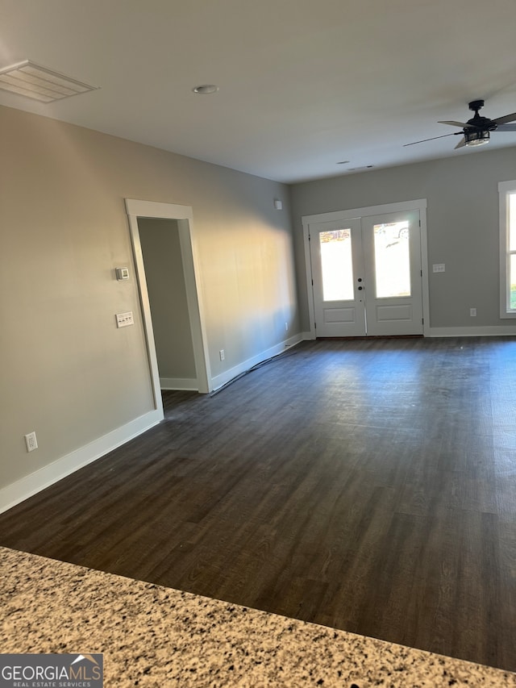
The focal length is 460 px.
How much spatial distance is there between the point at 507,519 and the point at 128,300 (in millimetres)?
3465

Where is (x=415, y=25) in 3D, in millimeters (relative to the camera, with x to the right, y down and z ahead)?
(931, -1880, 2688)

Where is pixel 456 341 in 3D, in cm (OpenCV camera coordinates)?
(309, -4, 707)

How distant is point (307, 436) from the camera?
3963 millimetres

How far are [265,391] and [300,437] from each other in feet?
5.02

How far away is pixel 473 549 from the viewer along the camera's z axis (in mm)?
2281

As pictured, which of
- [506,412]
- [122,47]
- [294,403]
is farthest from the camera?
[294,403]

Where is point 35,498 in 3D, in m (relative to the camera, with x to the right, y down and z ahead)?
(-1.63, 1.12, 3.32)

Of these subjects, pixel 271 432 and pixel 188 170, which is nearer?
pixel 271 432

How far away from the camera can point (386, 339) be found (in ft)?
25.4

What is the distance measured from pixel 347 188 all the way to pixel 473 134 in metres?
3.40

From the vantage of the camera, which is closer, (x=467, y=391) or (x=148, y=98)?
(x=148, y=98)

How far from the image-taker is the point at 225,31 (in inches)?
99.2

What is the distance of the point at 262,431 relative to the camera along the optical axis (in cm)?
418

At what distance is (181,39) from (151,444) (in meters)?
3.13

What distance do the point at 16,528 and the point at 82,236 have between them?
228 cm

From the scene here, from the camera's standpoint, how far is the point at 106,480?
3525mm

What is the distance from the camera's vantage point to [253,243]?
6.80 meters

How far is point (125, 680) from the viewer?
0.66 m

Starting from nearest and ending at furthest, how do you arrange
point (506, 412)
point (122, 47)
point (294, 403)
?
1. point (122, 47)
2. point (506, 412)
3. point (294, 403)

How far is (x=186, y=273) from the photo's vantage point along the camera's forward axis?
212 inches

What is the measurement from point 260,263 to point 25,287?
413 centimetres

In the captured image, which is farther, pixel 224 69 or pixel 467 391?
pixel 467 391
